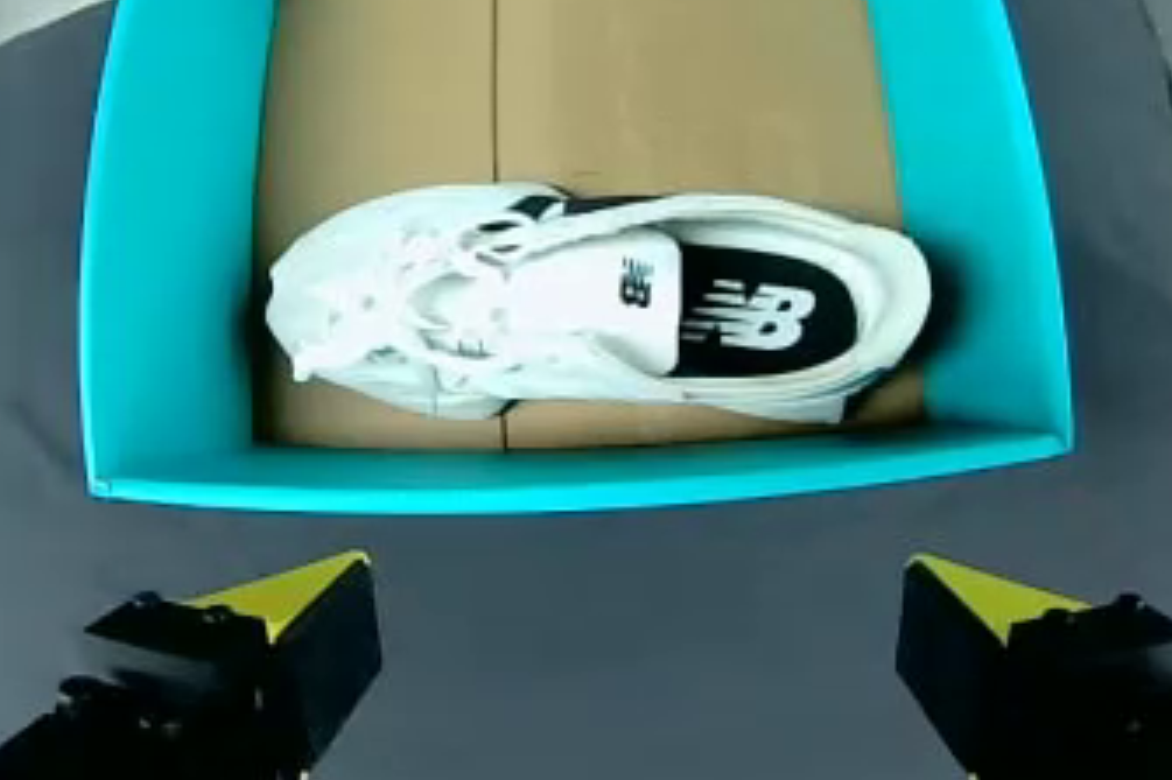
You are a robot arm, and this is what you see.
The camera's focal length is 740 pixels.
Does the shoe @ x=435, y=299 have a width smaller than 1.6 inches?
No.
From the shoe @ x=435, y=299, in which camera directions and by how much does the black insole @ x=764, y=313 lie? Left/right, up/down, forward/back please. In inches, please. A rough figure will do.
5 right; 0 down; 1 forward
